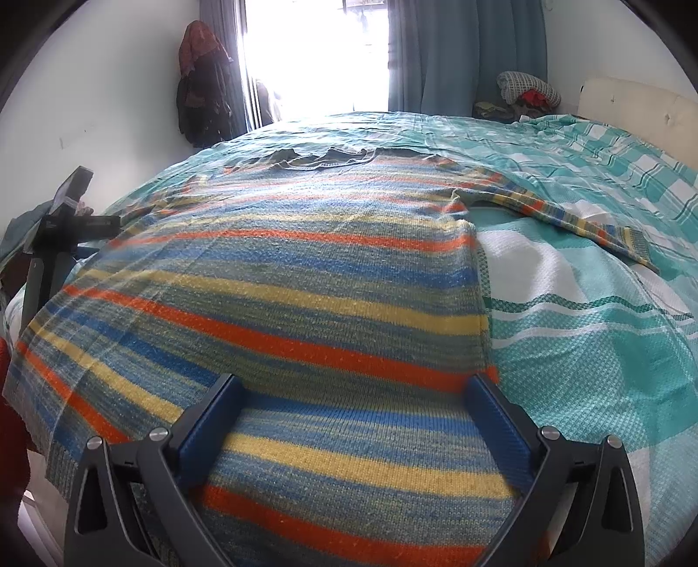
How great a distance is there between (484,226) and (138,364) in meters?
0.250

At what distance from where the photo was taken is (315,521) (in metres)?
0.055

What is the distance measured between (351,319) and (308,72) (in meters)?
3.393

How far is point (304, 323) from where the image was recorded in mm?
113

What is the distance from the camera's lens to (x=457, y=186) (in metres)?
0.265

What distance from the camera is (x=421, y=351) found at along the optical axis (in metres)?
0.103

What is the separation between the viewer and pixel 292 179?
1.038 feet

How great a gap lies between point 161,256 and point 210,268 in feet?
0.206

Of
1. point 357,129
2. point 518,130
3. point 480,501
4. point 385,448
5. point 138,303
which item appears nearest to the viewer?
point 480,501

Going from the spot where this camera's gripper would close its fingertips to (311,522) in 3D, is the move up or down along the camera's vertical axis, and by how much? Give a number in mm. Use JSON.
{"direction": "down", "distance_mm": 25}

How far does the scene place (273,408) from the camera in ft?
0.303

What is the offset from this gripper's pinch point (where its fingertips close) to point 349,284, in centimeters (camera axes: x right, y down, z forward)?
(-0.2, -4.4, 0.2)

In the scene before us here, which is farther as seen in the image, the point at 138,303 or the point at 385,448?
the point at 138,303

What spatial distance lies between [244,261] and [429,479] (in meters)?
0.146

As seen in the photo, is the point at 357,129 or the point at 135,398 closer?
the point at 135,398

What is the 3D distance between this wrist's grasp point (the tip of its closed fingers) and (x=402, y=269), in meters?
0.059

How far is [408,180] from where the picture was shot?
27.4 cm

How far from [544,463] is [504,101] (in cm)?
256.4

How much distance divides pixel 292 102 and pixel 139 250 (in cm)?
335.3

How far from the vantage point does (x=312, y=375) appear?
99mm

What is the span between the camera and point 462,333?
0.107 metres

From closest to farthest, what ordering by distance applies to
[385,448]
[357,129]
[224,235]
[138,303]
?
[385,448] < [138,303] < [224,235] < [357,129]

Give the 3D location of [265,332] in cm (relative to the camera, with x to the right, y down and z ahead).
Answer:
(-3.7, 1.4, 11.1)

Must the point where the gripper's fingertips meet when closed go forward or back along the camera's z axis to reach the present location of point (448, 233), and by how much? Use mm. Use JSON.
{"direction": "forward", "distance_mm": 30}

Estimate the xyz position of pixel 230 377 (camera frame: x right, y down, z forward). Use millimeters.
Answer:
(-46, 29, 91)

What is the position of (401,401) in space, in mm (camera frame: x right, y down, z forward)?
(18, 36, 91)

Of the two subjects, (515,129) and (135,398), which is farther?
(515,129)
